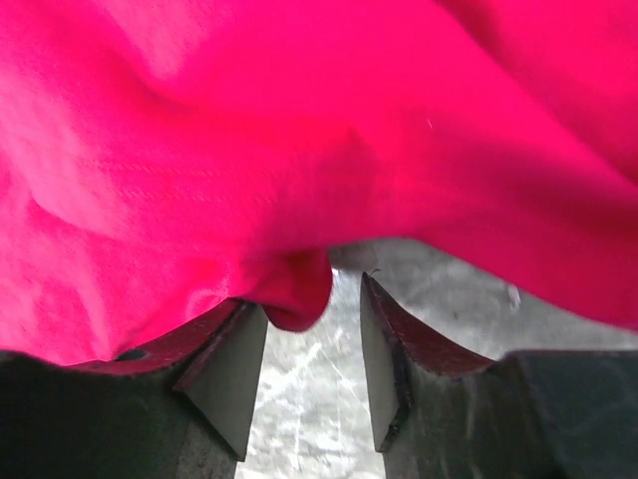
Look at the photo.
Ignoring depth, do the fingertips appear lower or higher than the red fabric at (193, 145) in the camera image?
lower
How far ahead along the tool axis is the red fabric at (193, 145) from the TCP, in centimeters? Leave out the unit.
1.7
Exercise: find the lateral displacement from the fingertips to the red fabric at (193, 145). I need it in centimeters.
left by 3.6
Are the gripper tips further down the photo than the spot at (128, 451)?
no
